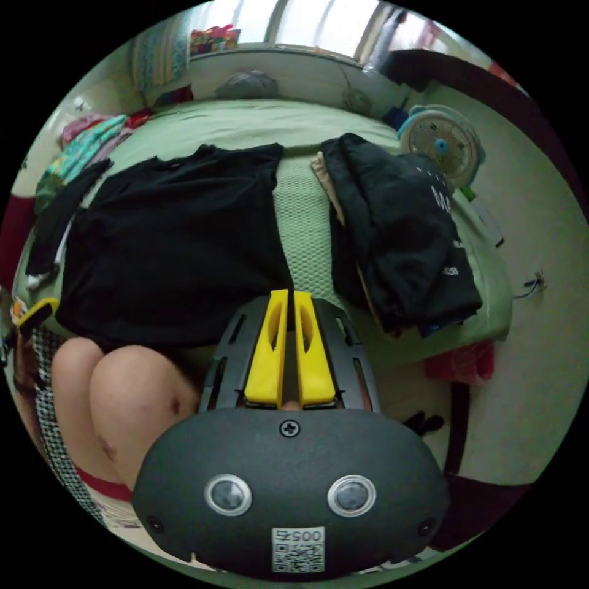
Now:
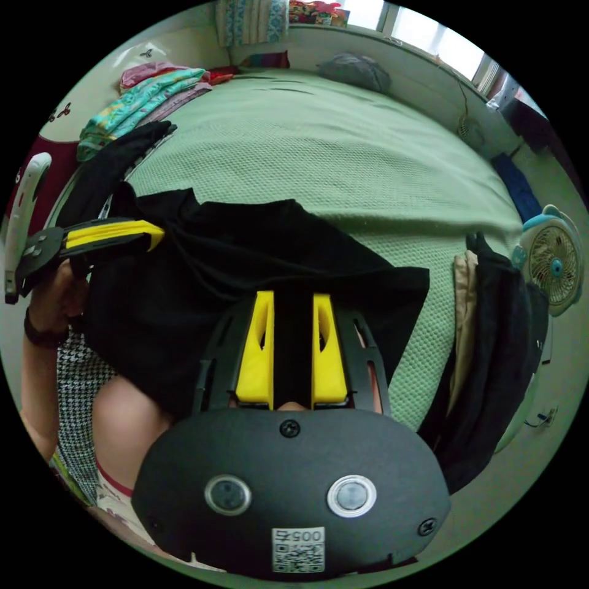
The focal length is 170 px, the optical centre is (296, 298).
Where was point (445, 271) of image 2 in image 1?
[304, 168]
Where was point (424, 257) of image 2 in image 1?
[283, 166]
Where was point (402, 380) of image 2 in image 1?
[287, 225]
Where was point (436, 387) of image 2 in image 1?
[328, 226]
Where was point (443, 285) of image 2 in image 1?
[303, 174]
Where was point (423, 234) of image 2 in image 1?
[281, 157]
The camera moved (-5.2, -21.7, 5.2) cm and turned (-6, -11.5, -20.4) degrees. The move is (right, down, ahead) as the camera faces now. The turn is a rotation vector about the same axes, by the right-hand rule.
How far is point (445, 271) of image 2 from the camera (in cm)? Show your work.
Match in image 1: (304, 168)
Lens distortion: too large to triangulate
Depth ≈ 18.9 cm
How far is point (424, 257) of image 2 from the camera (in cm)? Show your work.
Match in image 1: (283, 166)
Lens distortion: too large to triangulate
Depth ≈ 19.3 cm
